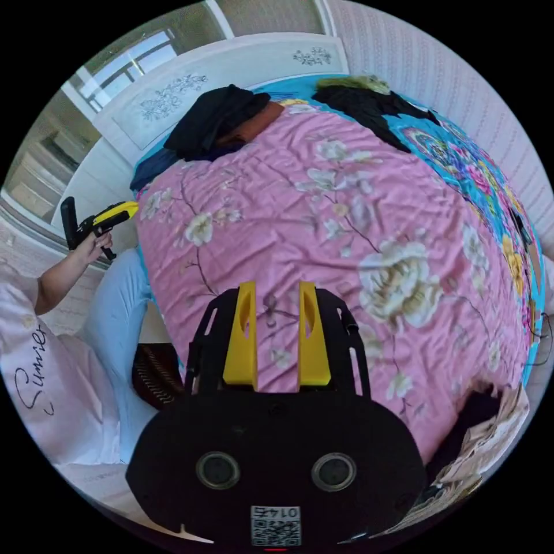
Input: depth of point (259, 272)
No need to be exact.
Output: 13 inches
Input: Is point (167, 253) less than 8 inches out from the lens?
Output: No
Input: closer one? point (280, 156) / point (351, 187)
Output: Point (351, 187)
Input: Work out how far point (409, 203) is from the camera's viewpoint. No need to be exact.
Output: 11 inches
Input: Check: point (281, 306) nearer than 28 inches to camera?
Output: Yes
Input: Checking: how far is point (287, 218) from my camera right now? No need to be exact.
Output: 13 inches
